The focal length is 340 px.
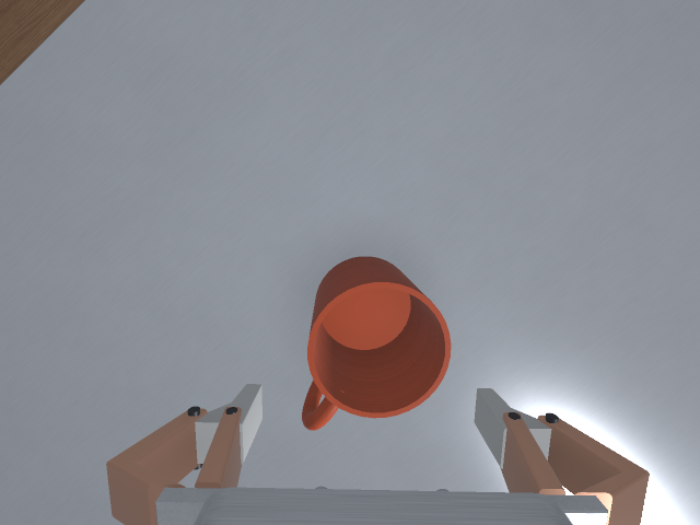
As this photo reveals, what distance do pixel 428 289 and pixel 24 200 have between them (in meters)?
0.285

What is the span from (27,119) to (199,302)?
159 mm

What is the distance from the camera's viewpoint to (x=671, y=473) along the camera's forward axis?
0.297 meters

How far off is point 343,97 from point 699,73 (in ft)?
0.819

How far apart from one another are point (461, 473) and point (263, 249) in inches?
9.60

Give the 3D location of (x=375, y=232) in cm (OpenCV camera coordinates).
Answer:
(1.9, -2.2, 24.7)

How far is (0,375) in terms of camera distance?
251 millimetres

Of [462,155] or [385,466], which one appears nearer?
[462,155]

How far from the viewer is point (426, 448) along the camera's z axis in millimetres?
280

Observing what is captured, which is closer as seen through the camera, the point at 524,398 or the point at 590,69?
the point at 590,69

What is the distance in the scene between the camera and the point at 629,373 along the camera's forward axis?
27.8 cm

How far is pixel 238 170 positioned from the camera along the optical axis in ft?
0.770

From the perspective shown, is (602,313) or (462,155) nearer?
(462,155)

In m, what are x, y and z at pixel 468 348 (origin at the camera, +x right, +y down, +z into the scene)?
(0.092, 0.067, 0.267)

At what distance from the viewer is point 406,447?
279 mm

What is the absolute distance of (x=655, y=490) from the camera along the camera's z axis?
0.299 metres

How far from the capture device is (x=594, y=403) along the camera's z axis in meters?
0.281

